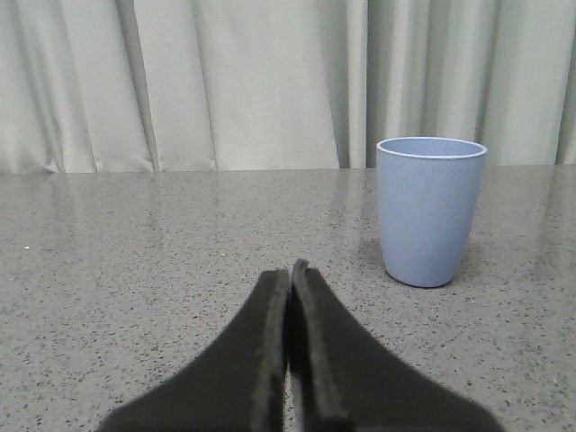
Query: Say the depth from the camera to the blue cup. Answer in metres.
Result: 0.310m
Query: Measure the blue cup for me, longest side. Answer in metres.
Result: 0.121m
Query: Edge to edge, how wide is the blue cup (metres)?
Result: 0.069m
